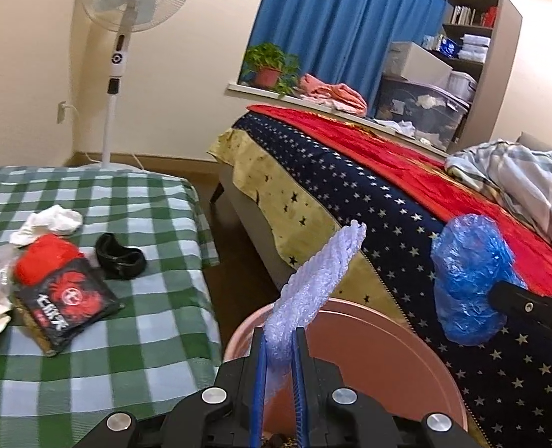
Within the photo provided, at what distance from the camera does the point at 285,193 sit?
0.677 m

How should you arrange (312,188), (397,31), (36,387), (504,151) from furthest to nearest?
(397,31), (504,151), (312,188), (36,387)

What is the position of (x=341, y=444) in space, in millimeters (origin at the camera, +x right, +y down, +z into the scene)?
(16, 52, 59)

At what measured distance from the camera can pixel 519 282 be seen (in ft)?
0.516

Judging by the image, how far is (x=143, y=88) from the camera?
4.239 ft

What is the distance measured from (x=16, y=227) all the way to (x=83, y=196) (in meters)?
0.125

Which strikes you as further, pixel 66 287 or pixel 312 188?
pixel 312 188

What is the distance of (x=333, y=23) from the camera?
1.994 m

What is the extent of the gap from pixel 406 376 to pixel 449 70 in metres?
2.714

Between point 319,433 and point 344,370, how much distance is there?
342mm

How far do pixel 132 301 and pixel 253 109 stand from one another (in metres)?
0.925

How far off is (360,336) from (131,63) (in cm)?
147.0

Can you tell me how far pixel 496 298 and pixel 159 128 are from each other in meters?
1.555

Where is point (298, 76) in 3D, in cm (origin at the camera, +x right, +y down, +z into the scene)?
(15.8, -107.3, 205.2)

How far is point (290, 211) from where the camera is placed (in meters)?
0.640

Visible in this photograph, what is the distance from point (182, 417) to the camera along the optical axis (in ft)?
0.205

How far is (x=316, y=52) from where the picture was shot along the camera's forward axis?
6.892 ft

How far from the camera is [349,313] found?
1.167 ft

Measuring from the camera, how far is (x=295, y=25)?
1.945 metres

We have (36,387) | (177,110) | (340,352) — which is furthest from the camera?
(177,110)

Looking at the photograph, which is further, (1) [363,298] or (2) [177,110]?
(2) [177,110]

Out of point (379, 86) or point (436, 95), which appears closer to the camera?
point (436, 95)

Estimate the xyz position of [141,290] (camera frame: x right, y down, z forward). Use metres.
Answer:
(-0.128, 0.060, 0.268)
